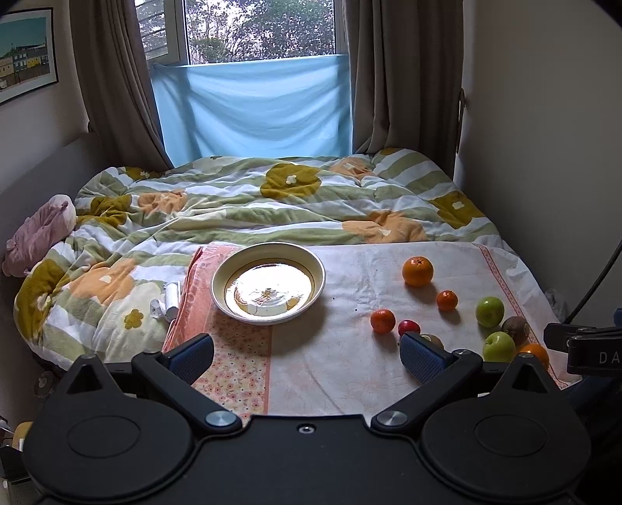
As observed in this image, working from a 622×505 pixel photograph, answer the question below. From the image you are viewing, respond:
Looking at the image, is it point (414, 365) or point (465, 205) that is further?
point (465, 205)

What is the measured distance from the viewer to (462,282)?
0.509m

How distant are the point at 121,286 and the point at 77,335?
0.225 m

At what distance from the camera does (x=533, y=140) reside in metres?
0.792

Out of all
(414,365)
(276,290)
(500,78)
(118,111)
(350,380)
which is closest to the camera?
(414,365)

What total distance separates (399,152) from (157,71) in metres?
1.459

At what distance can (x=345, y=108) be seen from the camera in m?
1.489

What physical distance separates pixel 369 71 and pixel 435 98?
0.403m

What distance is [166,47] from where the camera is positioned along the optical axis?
1.181 metres

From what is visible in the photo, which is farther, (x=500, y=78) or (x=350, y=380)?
(x=500, y=78)

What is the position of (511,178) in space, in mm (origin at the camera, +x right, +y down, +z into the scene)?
(905, -401, 994)

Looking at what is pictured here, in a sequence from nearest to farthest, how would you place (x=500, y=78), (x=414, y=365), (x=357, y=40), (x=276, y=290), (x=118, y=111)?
1. (x=414, y=365)
2. (x=276, y=290)
3. (x=500, y=78)
4. (x=357, y=40)
5. (x=118, y=111)

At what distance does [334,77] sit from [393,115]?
17.77 inches

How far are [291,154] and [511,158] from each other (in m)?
1.220

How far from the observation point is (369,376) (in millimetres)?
380

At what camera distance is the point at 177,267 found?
0.882 metres

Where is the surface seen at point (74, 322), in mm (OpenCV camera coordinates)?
(-689, 156, 648)

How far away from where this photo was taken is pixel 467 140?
4.236ft

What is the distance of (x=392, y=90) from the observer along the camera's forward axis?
1.149 metres

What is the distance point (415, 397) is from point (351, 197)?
103.6 centimetres

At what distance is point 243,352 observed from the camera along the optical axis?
420 millimetres

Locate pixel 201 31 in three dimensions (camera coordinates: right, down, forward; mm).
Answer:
(-595, -1363, 1154)

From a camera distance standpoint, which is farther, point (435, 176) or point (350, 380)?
point (435, 176)
